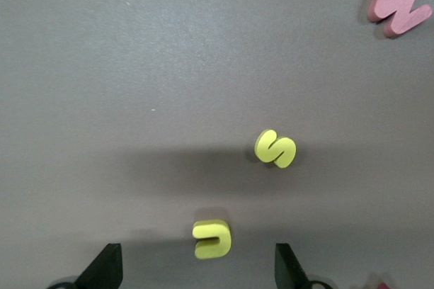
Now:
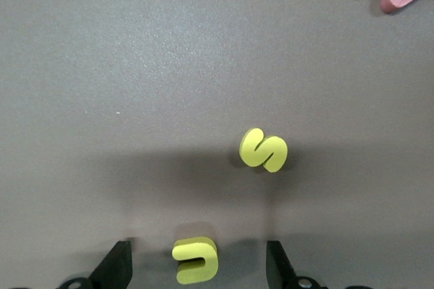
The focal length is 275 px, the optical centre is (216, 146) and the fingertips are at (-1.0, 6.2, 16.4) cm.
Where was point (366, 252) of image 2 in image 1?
[358, 241]
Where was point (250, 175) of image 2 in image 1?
[262, 169]
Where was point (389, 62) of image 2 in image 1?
[387, 79]
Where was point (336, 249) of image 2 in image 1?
[333, 237]
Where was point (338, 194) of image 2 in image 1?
[337, 189]
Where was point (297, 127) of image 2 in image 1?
[304, 131]
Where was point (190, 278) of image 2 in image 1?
[206, 253]
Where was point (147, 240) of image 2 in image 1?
[170, 222]
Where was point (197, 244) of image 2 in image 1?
[214, 226]
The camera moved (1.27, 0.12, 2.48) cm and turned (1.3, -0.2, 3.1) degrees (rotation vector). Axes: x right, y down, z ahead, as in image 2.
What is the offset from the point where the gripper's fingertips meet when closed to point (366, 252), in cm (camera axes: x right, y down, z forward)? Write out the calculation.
Match in image 1: (358, 241)
Lens distortion: small
With the camera's turn undone = (358, 241) rotated by (-1.3, 0.2, -3.1) degrees = (365, 240)
Shift in y = 240 - 252 = -12 px
Pixels from centre = 240 - 146 = 94 px
Depth = (focal length · move down - pixels from centre · move ahead) / shift = (275 · 0.12 - 94 · 2.48) / (-12) = (33 - 233.12) / (-12) = -200.12 / (-12) = 16.7 cm
Right of the camera = (x - centre x) · depth / focal length = (366 - 216) · 16.7 / 275 = 9.1 cm
Down from the camera = (y - centre y) · depth / focal length = (252 - 146) · 16.7 / 275 = 6.4 cm
Offset = (right, down, depth) - fingertips = (9.1, 6.4, 16.7) - (-1.0, 6.2, 16.4) = (10.1, 0.2, 0.3) cm
Between the fingers? no
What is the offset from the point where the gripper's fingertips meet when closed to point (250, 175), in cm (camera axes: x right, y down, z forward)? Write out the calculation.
Match in image 1: (262, 169)
Lens distortion: small, but the shift is too small to rely on once the turn is undone
Depth by eye ≈ 15.2 cm
Right of the camera = (x - centre x) · depth / focal length = (250 - 216) · 15.2 / 275 = 1.9 cm
Down from the camera = (y - centre y) · depth / focal length = (175 - 146) · 15.2 / 275 = 1.6 cm
Offset = (right, down, depth) - fingertips = (1.9, 1.6, 15.2) - (-1.0, 6.2, 16.4) = (2.9, -4.6, -1.2) cm
Between the fingers? no
